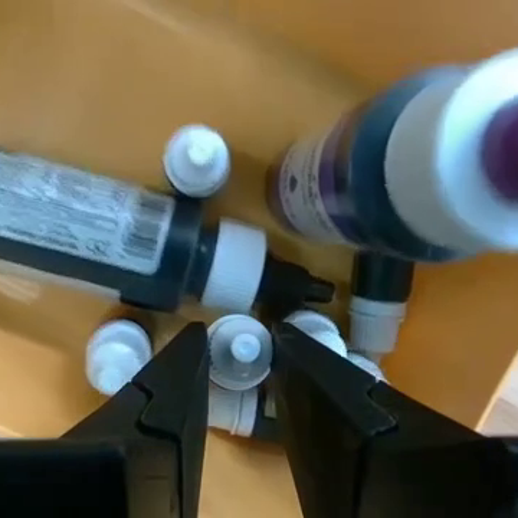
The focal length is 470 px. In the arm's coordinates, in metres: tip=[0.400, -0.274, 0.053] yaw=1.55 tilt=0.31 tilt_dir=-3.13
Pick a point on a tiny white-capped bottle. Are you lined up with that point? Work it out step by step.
Tiny white-capped bottle: at (238, 346)
Where the gripper would land: (244, 339)
Gap right in the picture ≈ -0.002 m
Gap up in the picture ≈ 0.000 m
Picture right, in the arm's axes = (cos(yaw), sin(yaw)) = (cos(1.55), sin(1.55)) = (0.021, 1.000)
Picture up, in the arm's axes = (-sin(yaw), cos(yaw)) = (-1.000, 0.021)
Move = gap right * picture right + gap up * picture up = -0.002 * (0.021, 1.000) + 0.000 * (-1.000, 0.021) = (0.000, -0.002) m
New position = tip + move = (0.400, -0.274) + (0.000, -0.002) = (0.400, -0.276) m
Distance to move = sqrt(0.000^2 + (-0.002)^2) = 0.002 m
Lined up (within 0.02 m)? 0.002 < 0.02, so yes
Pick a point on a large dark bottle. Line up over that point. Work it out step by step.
Large dark bottle: at (62, 223)
Where the gripper would land: (244, 339)
Gap right in the picture ≈ -0.046 m
Gap up in the picture ≈ 0.027 m
Picture right, in the arm's axes = (cos(yaw), sin(yaw)) = (cos(1.55), sin(1.55)) = (0.021, 1.000)
Picture up, in the arm's axes = (-sin(yaw), cos(yaw)) = (-1.000, 0.021)
Move = gap right * picture right + gap up * picture up = -0.046 * (0.021, 1.000) + 0.027 * (-1.000, 0.021) = (-0.028, -0.045) m
New position = tip + move = (0.400, -0.274) + (-0.028, -0.045) = (0.372, -0.319) m
Distance to move = sqrt((-0.028)^2 + (-0.045)^2) = 0.053 m
Lined up before the move (within 0.02 m)? 0.053 >= 0.02, so no
